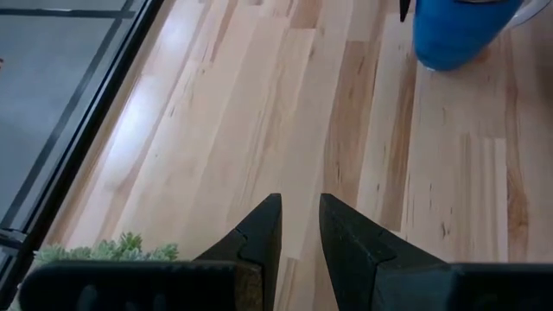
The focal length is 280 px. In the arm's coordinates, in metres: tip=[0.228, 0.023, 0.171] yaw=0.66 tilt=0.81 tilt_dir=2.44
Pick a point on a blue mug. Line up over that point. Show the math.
Blue mug: pixel (458, 25)
Spot straight below the gripper: (330, 256)
Error right in the image ≈ 0.131 m
Error up in the image ≈ 0.182 m
Image right, in the arm's axes = (cos(yaw), sin(yaw)) = (cos(0.66), sin(0.66)) = (0.790, 0.613)
Image up, in the arm's axes = (-sin(yaw), cos(yaw)) = (-0.613, 0.790)
Move = error right · image right + error up · image up = 0.131 · (0.790, 0.613) + 0.182 · (-0.613, 0.790) = (-0.008, 0.224) m
New position = tip + move = (0.228, 0.023) + (-0.008, 0.224) = (0.220, 0.247) m
Distance to move = √((-0.008)² + 0.224²) = 0.224 m
Lined up to begin with (within 0.02 m)? 0.224 ≥ 0.02, so no
